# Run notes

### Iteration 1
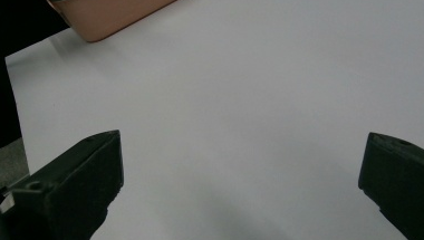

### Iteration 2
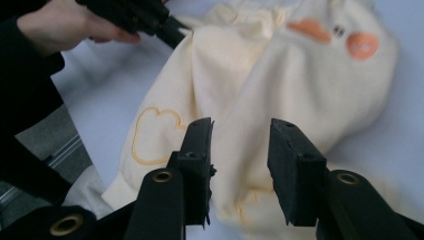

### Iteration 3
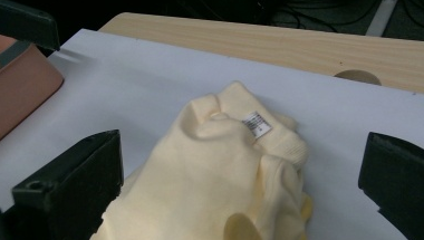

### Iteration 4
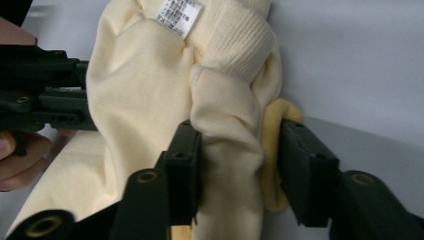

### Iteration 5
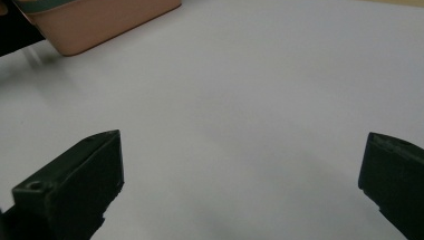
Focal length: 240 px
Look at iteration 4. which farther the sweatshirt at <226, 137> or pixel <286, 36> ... pixel <286, 36>
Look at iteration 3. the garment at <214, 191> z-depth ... 144 millimeters
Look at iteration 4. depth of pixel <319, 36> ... 116 millimeters
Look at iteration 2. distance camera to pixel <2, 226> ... 1206 millimeters
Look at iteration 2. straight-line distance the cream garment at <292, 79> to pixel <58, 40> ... 272 millimeters
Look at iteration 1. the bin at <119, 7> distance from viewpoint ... 401 millimeters
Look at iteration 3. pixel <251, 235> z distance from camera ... 114 millimeters
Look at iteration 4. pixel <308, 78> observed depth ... 113 millimeters
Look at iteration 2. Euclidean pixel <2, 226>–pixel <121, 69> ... 1363 millimeters
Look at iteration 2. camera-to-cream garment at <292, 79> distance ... 191 millimeters
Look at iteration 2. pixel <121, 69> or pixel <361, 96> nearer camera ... pixel <361, 96>
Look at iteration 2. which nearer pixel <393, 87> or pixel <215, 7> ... pixel <393, 87>
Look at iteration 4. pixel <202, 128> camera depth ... 83 millimeters
